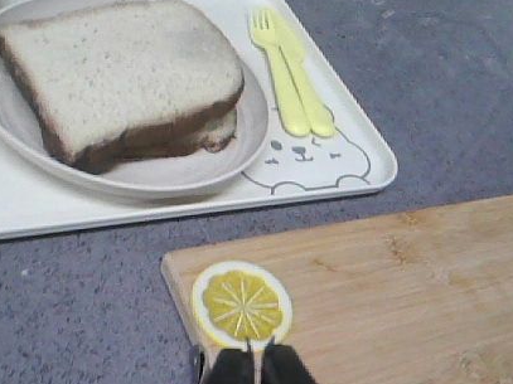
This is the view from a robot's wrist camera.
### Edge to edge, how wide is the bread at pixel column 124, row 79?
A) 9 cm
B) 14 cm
B)

